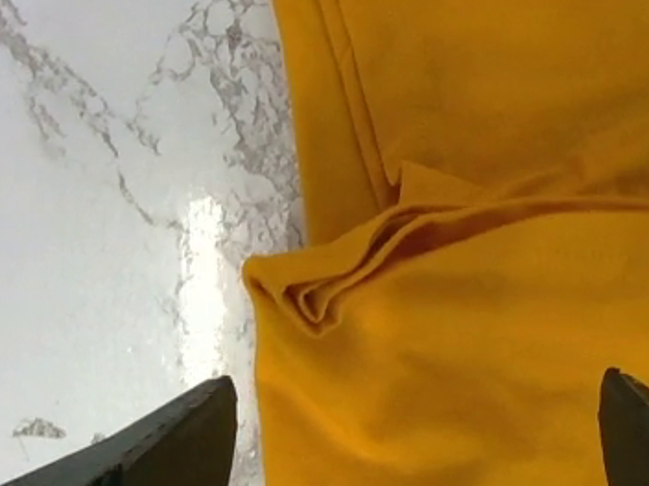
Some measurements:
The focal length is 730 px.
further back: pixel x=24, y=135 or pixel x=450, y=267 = Pixel x=24, y=135
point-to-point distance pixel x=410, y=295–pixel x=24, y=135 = 4.9in
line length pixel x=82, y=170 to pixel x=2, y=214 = 1.1in
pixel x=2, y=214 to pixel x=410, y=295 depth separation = 1.2in
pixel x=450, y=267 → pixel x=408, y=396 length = 1.7in
